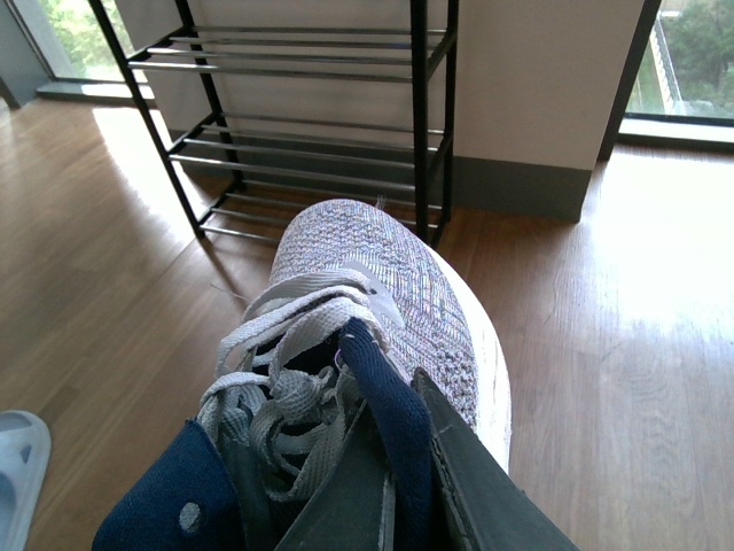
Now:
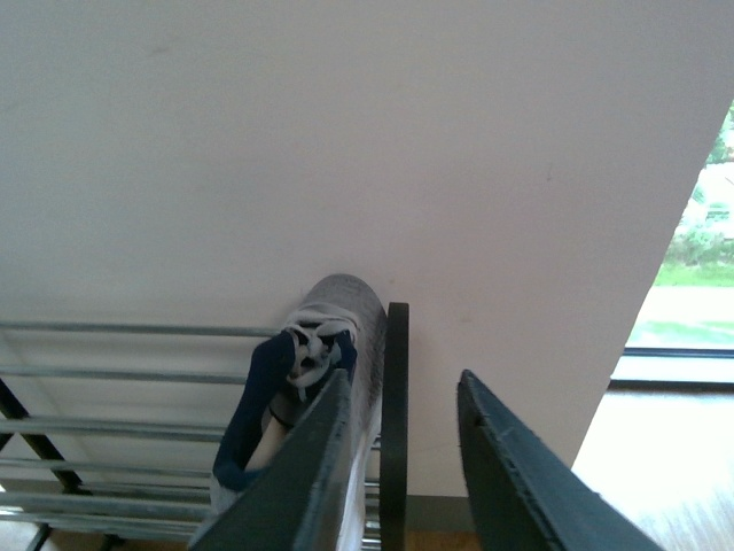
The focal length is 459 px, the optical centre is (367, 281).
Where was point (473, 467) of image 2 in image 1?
on the gripper
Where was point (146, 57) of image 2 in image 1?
out of view
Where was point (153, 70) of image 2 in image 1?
out of view
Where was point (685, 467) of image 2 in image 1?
out of view
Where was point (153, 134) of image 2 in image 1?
out of view
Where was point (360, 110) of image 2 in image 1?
out of view
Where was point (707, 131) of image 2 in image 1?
out of view
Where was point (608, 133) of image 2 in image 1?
out of view
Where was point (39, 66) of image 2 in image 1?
out of view
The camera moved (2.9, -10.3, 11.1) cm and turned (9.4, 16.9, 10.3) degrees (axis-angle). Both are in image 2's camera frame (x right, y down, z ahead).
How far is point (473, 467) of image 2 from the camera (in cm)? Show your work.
Same point in image 1: it moves with the camera, so can't triangulate
Depth ~ 8.7 cm
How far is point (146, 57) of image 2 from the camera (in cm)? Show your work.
Same point in image 1: out of view, so can't triangulate
Depth ~ 33.6 cm
